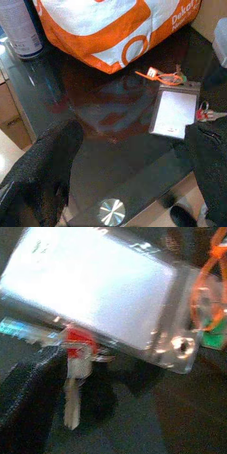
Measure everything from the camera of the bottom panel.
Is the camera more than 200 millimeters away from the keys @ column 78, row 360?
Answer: no
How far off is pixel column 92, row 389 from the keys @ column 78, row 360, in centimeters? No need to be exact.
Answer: About 3 centimeters apart.
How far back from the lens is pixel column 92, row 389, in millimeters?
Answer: Roughly 143 millimeters.
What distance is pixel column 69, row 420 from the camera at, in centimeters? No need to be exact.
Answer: Roughly 13 centimeters from the viewpoint.
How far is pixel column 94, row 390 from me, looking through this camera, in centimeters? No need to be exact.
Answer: 14 centimeters or so.
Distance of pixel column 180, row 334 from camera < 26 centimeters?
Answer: yes
